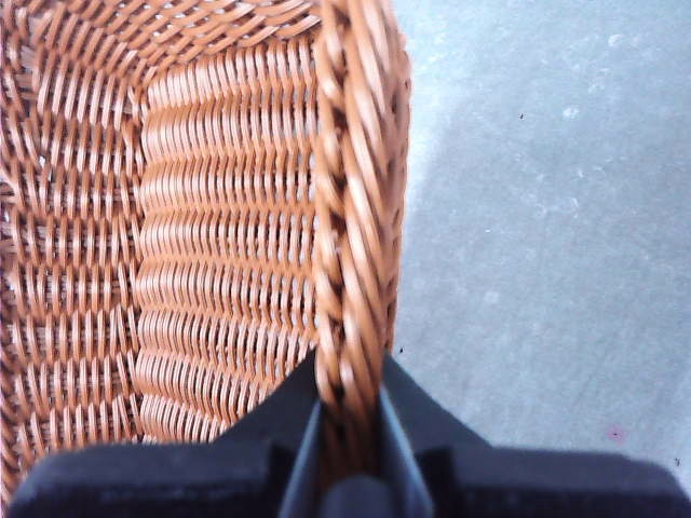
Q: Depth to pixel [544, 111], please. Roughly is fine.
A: Roughly 44cm from the viewpoint.
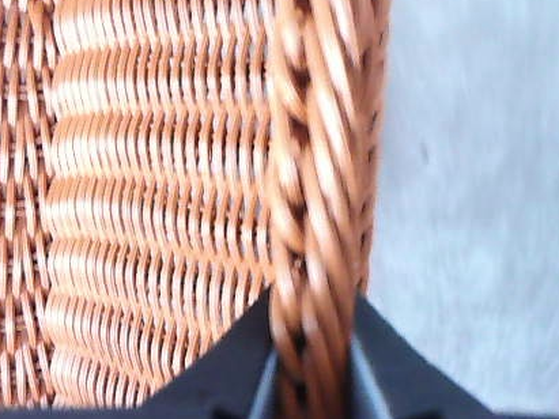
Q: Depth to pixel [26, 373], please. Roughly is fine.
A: Roughly 23cm from the viewpoint.
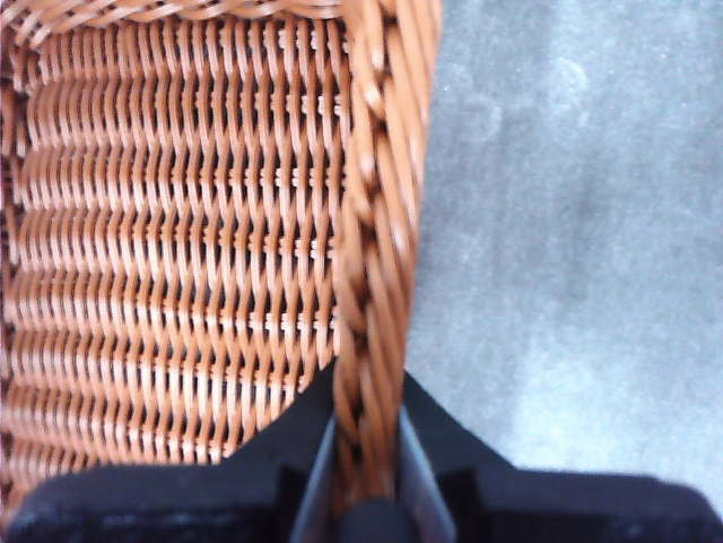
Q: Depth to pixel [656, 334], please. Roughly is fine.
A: Roughly 14cm from the viewpoint.
